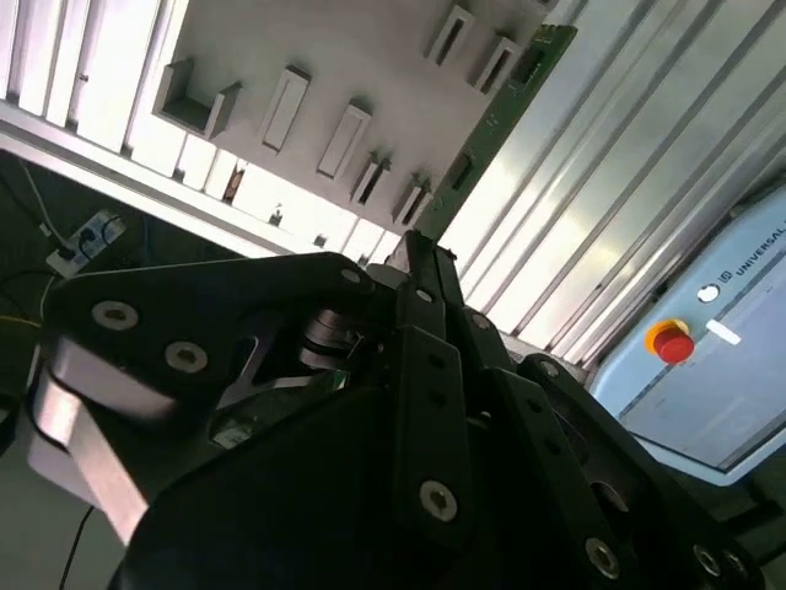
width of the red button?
Best guess: 2.9 cm.

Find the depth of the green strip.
17.5 cm, roughly.

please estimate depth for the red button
The camera is 40.0 cm from the red button.

